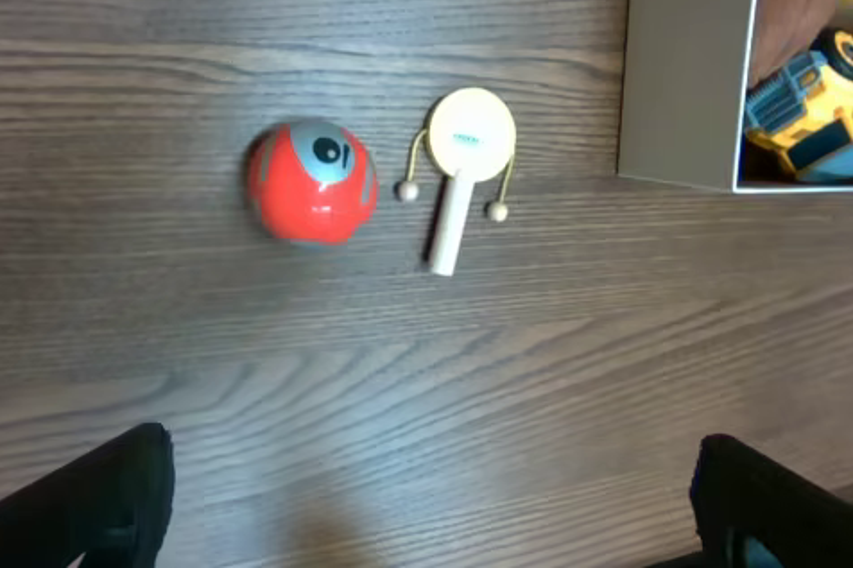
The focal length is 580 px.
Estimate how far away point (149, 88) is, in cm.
26.8
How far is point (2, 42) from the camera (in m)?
0.246
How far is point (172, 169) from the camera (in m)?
0.278
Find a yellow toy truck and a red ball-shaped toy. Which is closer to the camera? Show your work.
Yellow toy truck: at (841, 103), depth ≈ 29.5 cm
Red ball-shaped toy: at (312, 180), depth ≈ 24.4 cm
Comparison: 24.4 < 29.5
Closer to the camera: red ball-shaped toy
